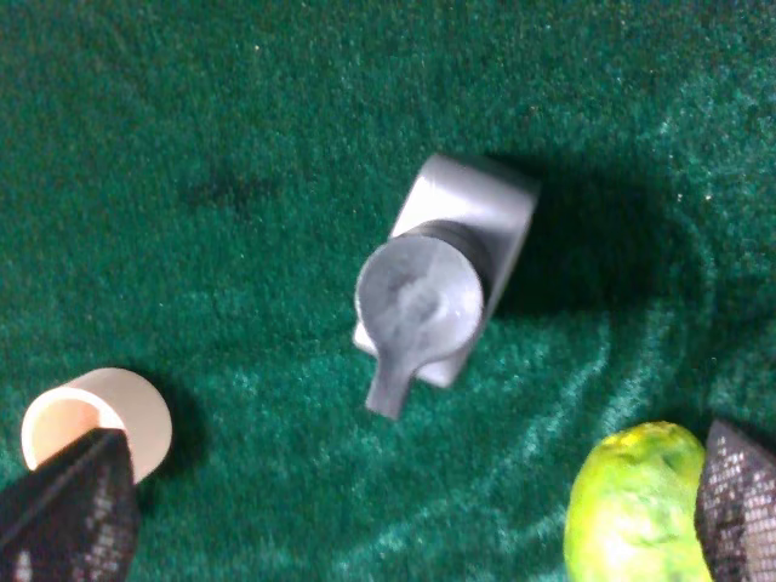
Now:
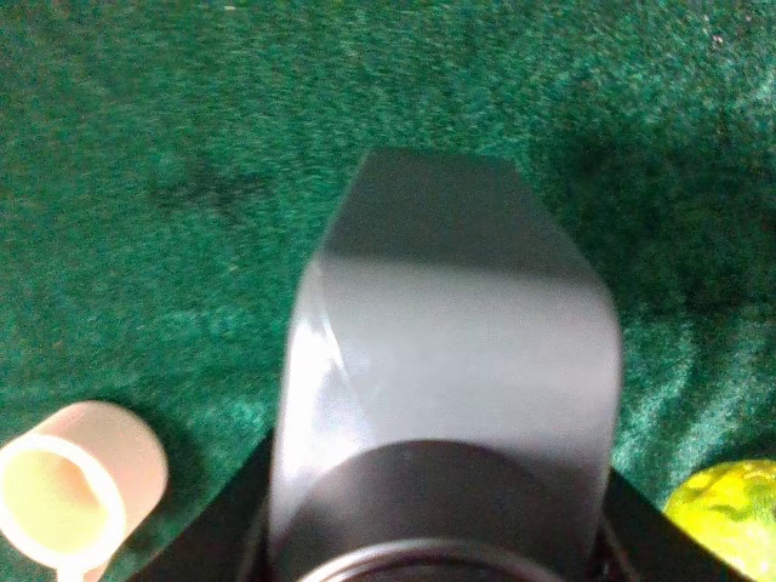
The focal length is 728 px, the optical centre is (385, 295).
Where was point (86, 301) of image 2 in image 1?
[118, 281]
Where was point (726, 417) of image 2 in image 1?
[639, 393]
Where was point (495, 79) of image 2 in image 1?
[458, 111]
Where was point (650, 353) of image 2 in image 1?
[576, 337]
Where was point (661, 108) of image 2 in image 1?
[585, 138]
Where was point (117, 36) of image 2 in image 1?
[166, 66]
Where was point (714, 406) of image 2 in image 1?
[629, 383]
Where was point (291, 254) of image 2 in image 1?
[290, 246]
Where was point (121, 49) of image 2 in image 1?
[169, 76]
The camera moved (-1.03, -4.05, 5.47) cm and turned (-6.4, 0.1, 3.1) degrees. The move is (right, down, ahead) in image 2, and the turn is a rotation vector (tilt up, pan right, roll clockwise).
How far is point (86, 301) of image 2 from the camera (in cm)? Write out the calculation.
Match in image 1: (118, 281)
Lens distortion: small
Without the rotation = (118, 281) rotated by (6.4, -0.1, -3.1) degrees = (112, 214)
Parallax in y = 214 - 301 = -87 px
Pixels from centre = 214 - 295 = -81 px
Depth = (focal length × move down - pixels from centre × move ahead) / parallax = (728 × (-4.05) - (-81) × 5.47) / (-87) = (-2948.4 - (-443.07)) / (-87) = -2505.33 / (-87) = 28.8 cm
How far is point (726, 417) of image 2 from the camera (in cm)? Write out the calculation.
Match in image 1: (639, 393)
Lens distortion: small
Without the rotation = (639, 393) rotated by (6.4, -0.1, -3.1) degrees = (638, 297)
Parallax in y = 297 - 417 = -120 px
Pixels from centre = 297 - 295 = 2 px
Depth = (focal length × move down - pixels from centre × move ahead) / parallax = (728 × (-4.05) - 2 × 5.47) / (-120) = (-2948.4 - 10.94) / (-120) = -2959.34 / (-120) = 24.7 cm
